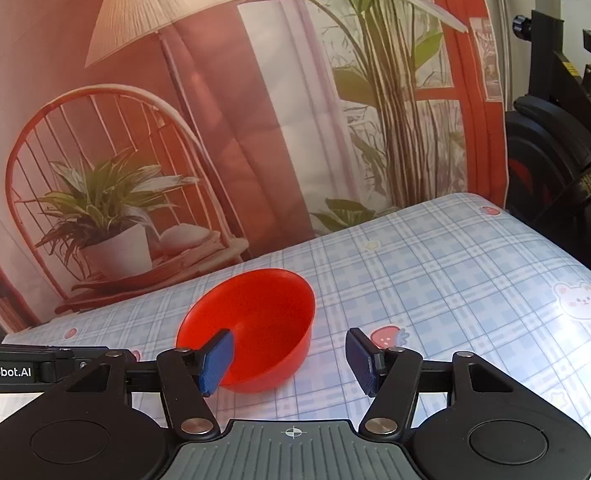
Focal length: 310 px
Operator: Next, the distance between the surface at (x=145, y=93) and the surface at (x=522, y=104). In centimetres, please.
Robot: Looks like 67.2 centimetres.
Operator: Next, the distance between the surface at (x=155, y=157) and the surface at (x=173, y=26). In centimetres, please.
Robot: Looks like 19.7 centimetres.
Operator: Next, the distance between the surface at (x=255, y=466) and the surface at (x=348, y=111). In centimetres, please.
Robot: Looks like 45.3 centimetres.
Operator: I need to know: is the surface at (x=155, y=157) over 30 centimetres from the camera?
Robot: Yes
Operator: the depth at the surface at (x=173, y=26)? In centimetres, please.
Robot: 32.4 centimetres from the camera.
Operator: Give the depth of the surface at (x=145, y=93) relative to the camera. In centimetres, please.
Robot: Roughly 36.9 centimetres from the viewpoint.
